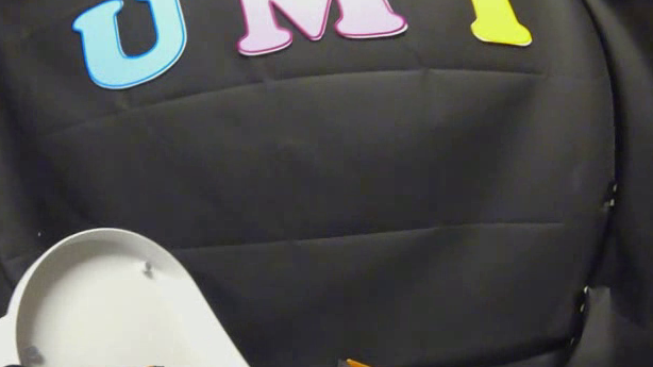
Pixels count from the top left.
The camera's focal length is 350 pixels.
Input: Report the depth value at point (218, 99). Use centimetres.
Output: 71.2
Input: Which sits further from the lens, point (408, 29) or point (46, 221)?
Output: point (46, 221)
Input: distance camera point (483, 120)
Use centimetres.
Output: 69.9
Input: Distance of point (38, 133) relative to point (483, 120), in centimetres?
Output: 113.0
